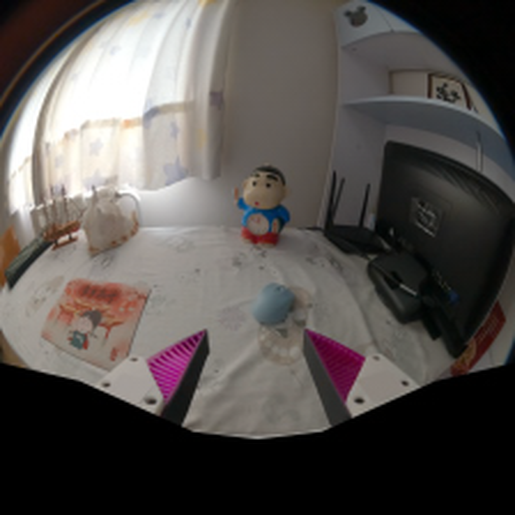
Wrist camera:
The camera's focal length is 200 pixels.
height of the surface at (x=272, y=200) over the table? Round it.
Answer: 0.14 metres
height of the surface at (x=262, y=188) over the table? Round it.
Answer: 0.17 metres
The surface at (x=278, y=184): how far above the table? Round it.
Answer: 0.18 metres
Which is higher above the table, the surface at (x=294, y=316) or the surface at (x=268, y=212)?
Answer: the surface at (x=268, y=212)
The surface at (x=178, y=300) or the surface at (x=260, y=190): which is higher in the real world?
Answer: the surface at (x=260, y=190)
